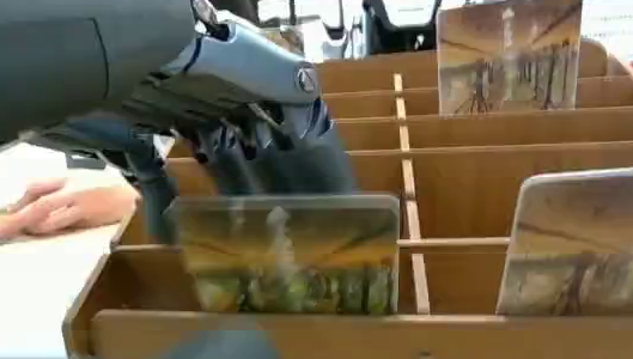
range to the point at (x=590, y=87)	22.2 cm
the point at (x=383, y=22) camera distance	185.9 cm
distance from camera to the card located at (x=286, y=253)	12.8 cm
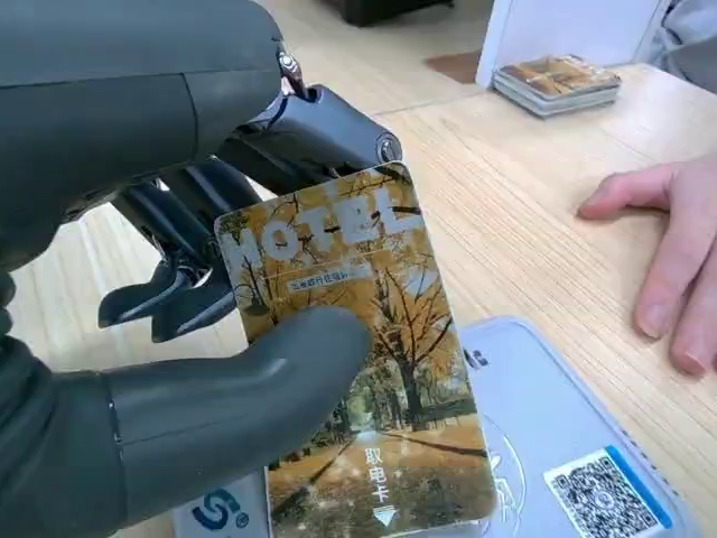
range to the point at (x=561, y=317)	19.3 cm
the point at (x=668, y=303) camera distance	19.5 cm
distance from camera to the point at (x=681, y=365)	17.8 cm
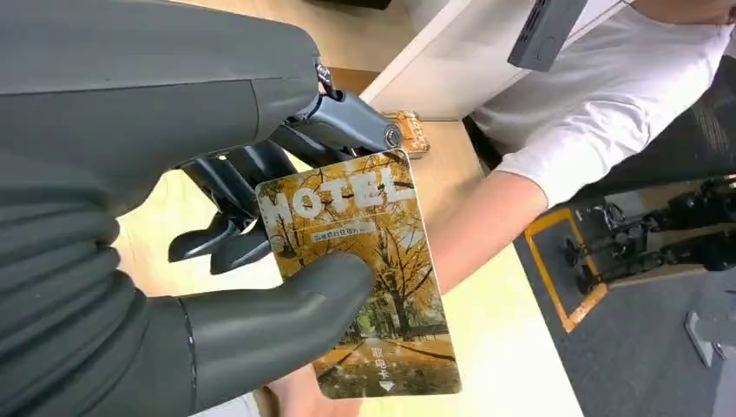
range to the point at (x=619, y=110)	36.0 cm
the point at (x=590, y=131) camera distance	35.8 cm
